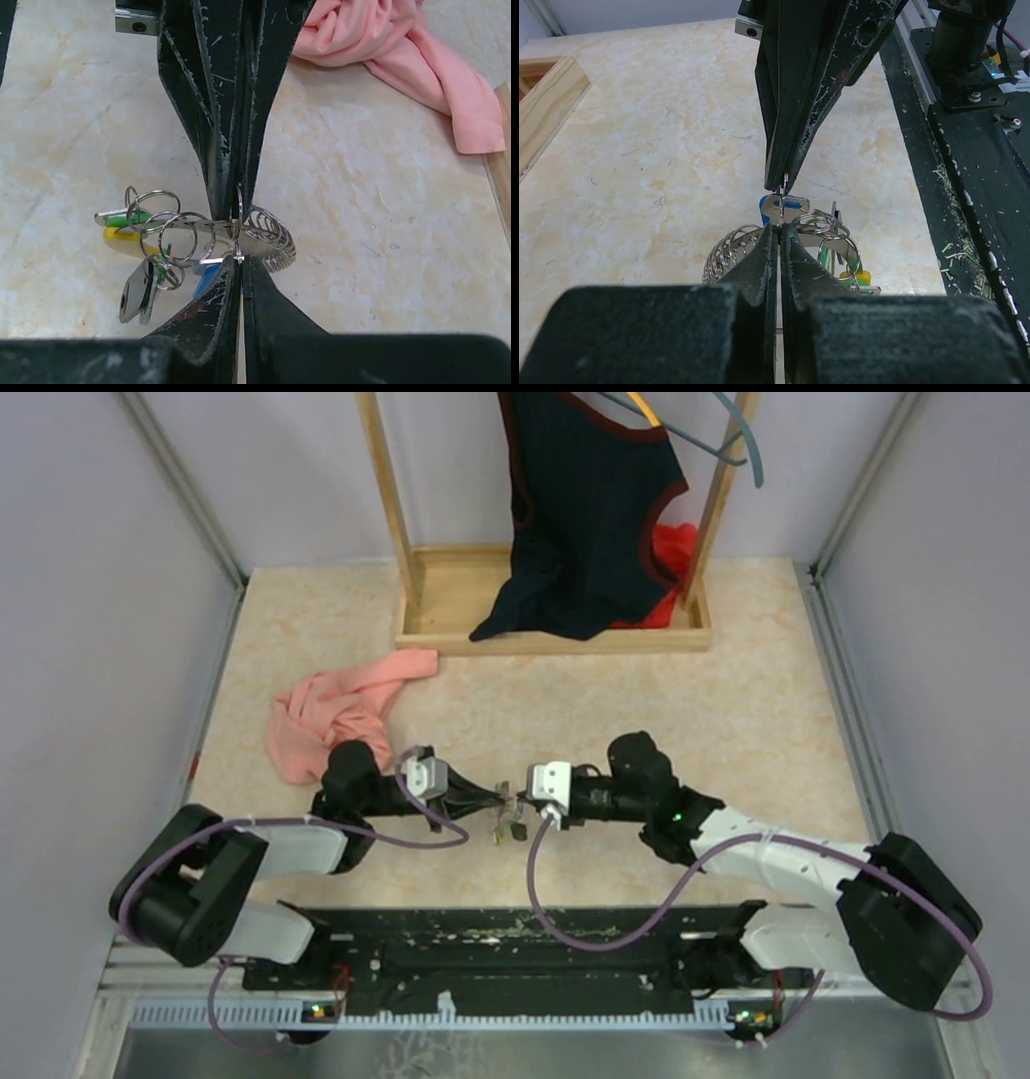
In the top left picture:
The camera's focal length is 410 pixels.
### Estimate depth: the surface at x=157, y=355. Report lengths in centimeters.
roughly 3.3 centimeters

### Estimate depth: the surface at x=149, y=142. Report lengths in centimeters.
roughly 30.1 centimeters

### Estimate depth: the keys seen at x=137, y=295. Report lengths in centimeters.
roughly 17.2 centimeters

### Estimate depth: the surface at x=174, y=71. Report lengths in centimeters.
roughly 17.5 centimeters

